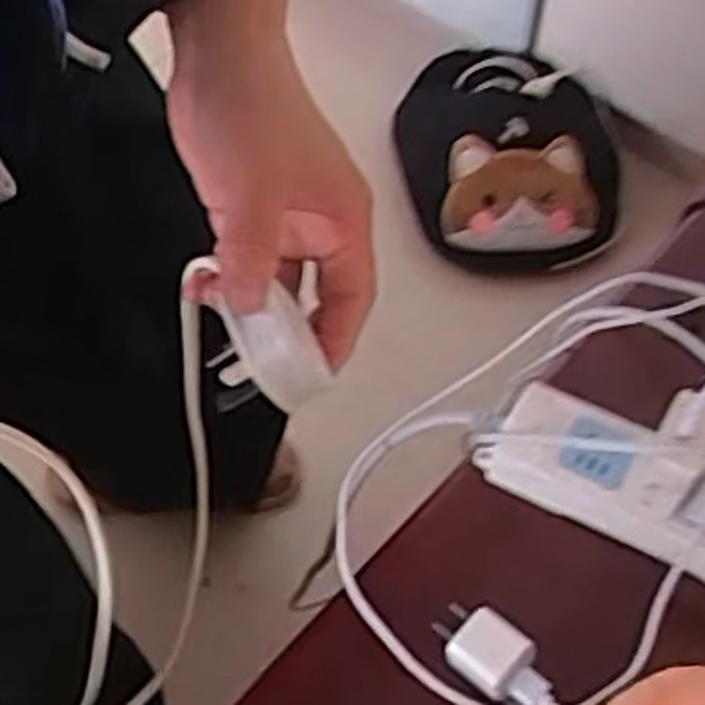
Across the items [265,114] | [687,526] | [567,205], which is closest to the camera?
[265,114]

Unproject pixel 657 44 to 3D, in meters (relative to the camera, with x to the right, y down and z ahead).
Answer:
(0.381, -0.386, 1.319)

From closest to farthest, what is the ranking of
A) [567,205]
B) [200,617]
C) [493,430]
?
[493,430] → [200,617] → [567,205]

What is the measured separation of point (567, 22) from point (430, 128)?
0.225 metres

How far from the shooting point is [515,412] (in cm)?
57.7

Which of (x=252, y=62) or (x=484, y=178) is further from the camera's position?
(x=484, y=178)

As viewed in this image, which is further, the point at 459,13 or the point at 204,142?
the point at 459,13

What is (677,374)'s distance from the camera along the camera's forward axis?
643 mm

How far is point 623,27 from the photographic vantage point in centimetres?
134.4

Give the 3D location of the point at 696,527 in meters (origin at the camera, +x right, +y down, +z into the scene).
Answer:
(0.169, 0.086, 0.519)

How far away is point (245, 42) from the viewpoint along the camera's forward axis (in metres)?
0.414

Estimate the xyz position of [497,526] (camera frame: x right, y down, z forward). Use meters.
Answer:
(0.077, 0.092, 0.557)

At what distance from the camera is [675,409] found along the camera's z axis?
0.522 metres

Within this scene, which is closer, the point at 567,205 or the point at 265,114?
the point at 265,114

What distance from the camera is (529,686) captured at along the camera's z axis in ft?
1.632

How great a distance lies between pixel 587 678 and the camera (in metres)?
0.498

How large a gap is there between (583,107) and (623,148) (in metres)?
0.081

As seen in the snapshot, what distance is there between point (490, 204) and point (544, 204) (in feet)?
0.222

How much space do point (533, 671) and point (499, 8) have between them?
114.9 centimetres

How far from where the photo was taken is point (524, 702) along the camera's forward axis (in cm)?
49.7

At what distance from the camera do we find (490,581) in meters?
0.534

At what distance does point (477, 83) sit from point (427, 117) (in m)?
0.080

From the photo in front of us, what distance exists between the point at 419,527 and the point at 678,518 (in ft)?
0.435
